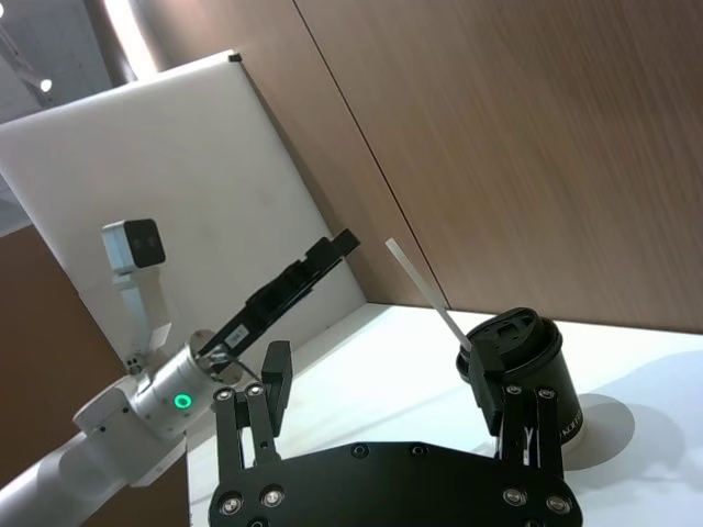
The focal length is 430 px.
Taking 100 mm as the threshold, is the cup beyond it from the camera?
Yes.
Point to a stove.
I can't answer that: there isn't a stove in the photo.
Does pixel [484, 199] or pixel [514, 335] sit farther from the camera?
Pixel [484, 199].
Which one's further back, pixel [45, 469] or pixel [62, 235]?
Pixel [62, 235].
